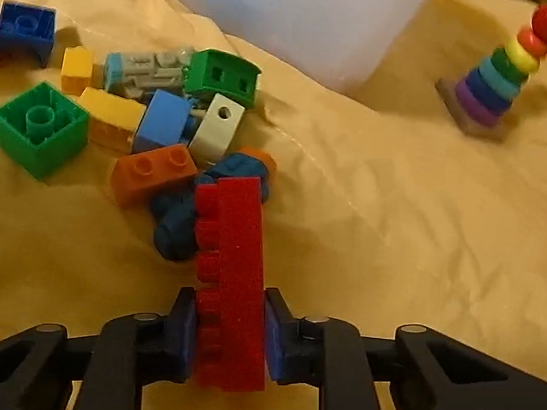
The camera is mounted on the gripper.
The overall length of the orange brick at (151, 174) works out to 1.4 in.
When the long red studded brick at (231, 284) and the orange brick at (151, 174) are compared by camera distance, the farther is the orange brick.
The vector from the long red studded brick at (231, 284) to the orange brick at (151, 174) has a length of 2.5 in.
The orange brick at (151, 174) measures 0.7 in across.
